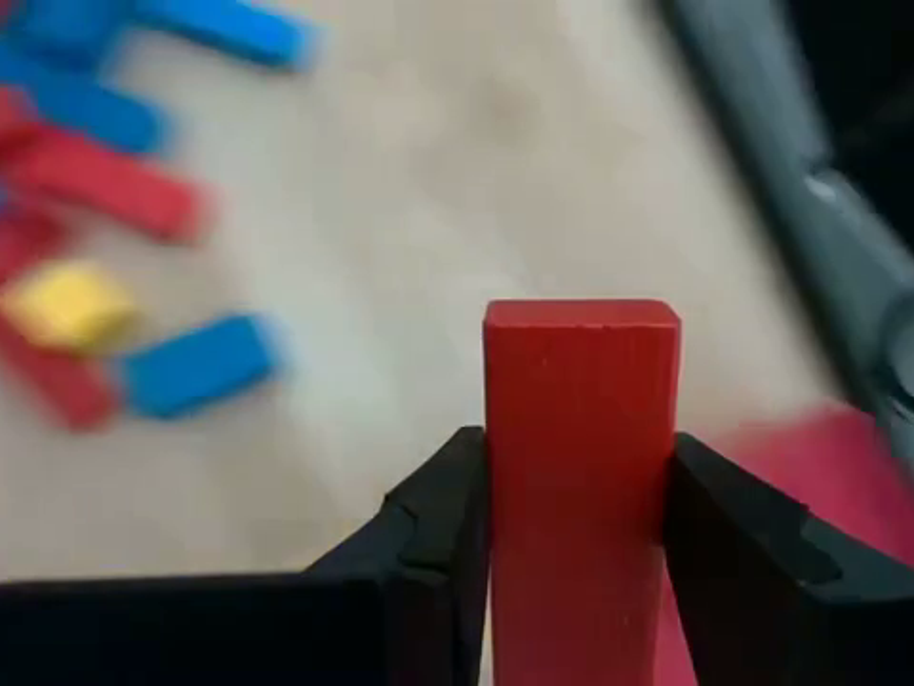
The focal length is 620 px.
To centre the blue block @ <206, 364> in the shot, which way should the camera pan, left or right?
a. left b. right
a. left

If a person described the small red rectangular block @ <65, 168> as being to the left of the blue block @ <206, 364> here, did they get it right?
a. no b. yes
b. yes

If an object at the centre and the yellow block @ <65, 305> were listed from right to left, would the yellow block @ <65, 305> be listed after or before the centre object?
a. after b. before
a. after

If you guide a person facing the camera toward the small red rectangular block @ <65, 168> by clock directions, with 12 straight ahead, is it closer to 9 o'clock or 3 o'clock?
a. 9 o'clock b. 3 o'clock
b. 3 o'clock

Which of the small red rectangular block @ <65, 168> or the blue block @ <206, 364> sits with a smaller gap to the image's lower border?
a. the blue block b. the small red rectangular block
a. the blue block

